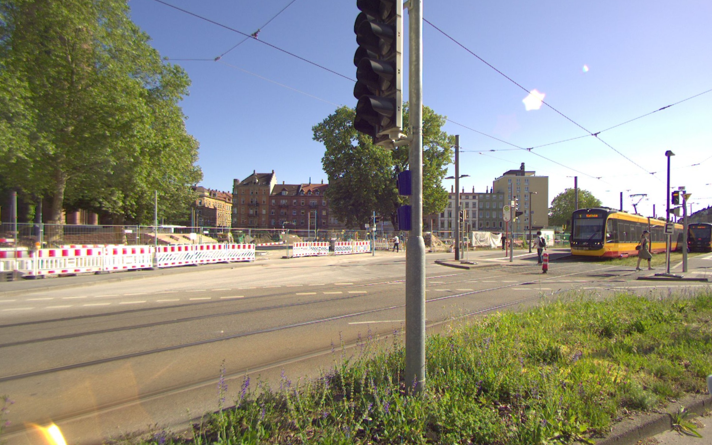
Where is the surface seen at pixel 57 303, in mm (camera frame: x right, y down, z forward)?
(-6351, 1646, 8052)

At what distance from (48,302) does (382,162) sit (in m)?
41.3

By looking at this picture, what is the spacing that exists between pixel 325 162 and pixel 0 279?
44701 millimetres

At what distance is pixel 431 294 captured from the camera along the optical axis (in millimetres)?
9338

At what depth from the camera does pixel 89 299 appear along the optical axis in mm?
8543

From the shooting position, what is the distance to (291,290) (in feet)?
31.7

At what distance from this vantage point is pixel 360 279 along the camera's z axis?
468 inches

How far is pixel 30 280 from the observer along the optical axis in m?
11.9

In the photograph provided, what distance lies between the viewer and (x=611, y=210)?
24.9 meters

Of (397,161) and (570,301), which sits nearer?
(570,301)

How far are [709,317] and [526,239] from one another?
49.1m

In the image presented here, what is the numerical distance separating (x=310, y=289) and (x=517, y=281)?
22.0 feet

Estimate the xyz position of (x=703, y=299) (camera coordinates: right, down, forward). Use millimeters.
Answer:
(6270, 1333, 6682)

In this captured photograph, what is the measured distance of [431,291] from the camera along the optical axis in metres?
9.63

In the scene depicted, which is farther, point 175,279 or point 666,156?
point 666,156

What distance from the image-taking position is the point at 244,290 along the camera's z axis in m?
9.85

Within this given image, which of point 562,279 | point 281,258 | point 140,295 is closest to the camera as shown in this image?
point 140,295

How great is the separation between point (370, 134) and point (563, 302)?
5.89 meters

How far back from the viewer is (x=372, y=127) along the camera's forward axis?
117 inches

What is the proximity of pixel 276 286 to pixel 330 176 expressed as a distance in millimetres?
45550

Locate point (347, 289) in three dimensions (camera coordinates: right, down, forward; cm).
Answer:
(-21, 170, 987)

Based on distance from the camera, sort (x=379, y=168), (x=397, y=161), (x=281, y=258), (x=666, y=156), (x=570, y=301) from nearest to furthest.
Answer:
(x=570, y=301), (x=666, y=156), (x=281, y=258), (x=379, y=168), (x=397, y=161)

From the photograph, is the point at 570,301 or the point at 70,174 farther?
the point at 70,174
